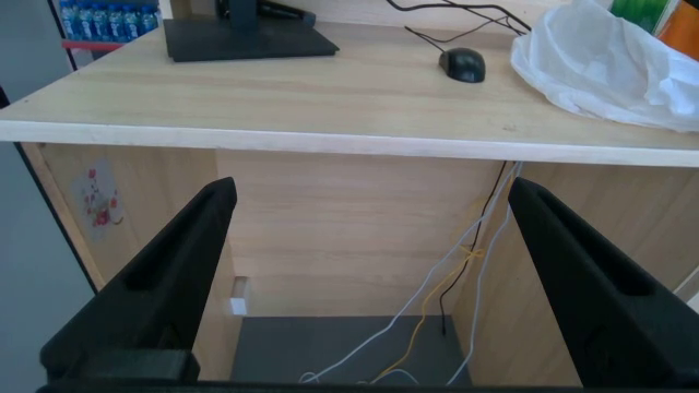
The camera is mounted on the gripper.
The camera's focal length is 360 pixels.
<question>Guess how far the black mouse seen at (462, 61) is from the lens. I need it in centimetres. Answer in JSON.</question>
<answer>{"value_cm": 46.2}</answer>
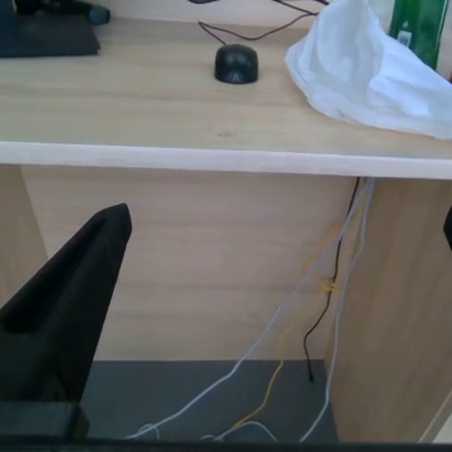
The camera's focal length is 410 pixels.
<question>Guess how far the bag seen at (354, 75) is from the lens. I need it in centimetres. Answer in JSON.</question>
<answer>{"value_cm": 35.8}</answer>
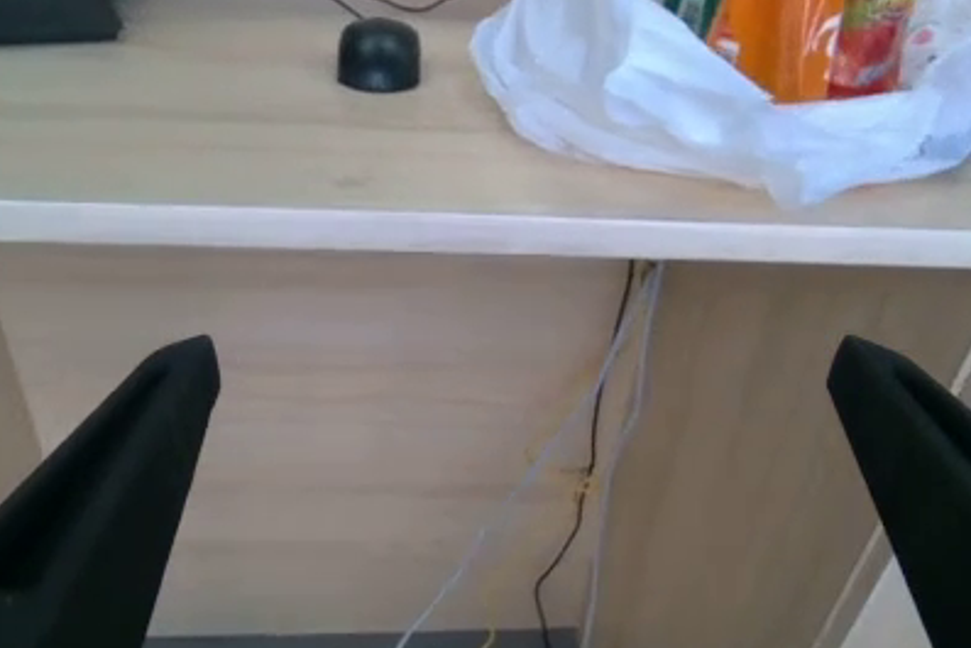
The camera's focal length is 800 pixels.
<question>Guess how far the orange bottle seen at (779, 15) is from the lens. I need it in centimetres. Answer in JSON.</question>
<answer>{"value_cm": 37.6}</answer>
